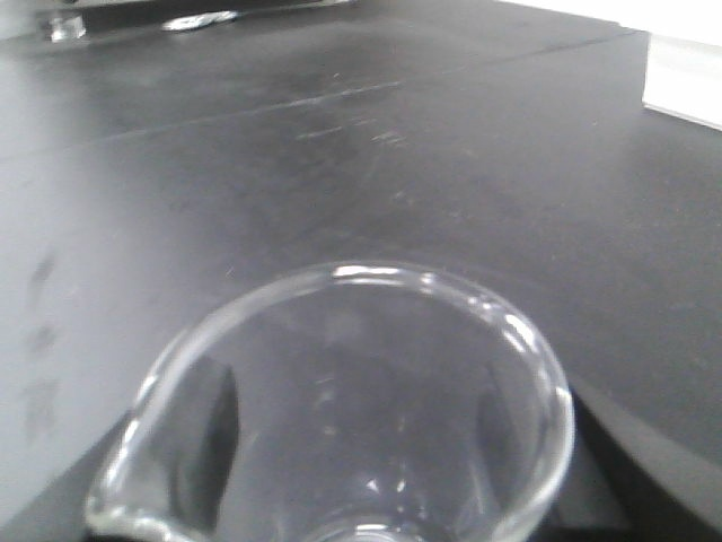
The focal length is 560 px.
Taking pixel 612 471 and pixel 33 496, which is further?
pixel 33 496

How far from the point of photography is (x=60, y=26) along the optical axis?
68.6 cm

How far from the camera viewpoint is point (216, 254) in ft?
0.806

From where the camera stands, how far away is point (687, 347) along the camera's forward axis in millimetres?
187

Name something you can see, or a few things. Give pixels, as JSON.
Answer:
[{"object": "beaker", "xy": [340, 395]}]

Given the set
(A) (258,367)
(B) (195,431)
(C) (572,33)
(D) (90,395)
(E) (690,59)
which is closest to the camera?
(B) (195,431)

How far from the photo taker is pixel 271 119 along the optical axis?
0.404 metres

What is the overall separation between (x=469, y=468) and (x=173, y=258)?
0.578 ft

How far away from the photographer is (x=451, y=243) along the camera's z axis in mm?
245

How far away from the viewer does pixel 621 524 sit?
7.5 cm

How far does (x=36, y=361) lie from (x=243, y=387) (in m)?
0.103

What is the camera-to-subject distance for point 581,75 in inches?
18.62

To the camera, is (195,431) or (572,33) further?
(572,33)

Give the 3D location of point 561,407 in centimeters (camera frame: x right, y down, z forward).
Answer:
(3.3, 2.5, 9.3)

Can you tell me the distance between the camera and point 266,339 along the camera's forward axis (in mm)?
130

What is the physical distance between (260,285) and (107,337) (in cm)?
5.7

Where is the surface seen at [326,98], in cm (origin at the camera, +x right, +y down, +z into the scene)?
(-2.7, -12.2, 43.9)

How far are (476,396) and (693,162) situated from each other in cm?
27.2
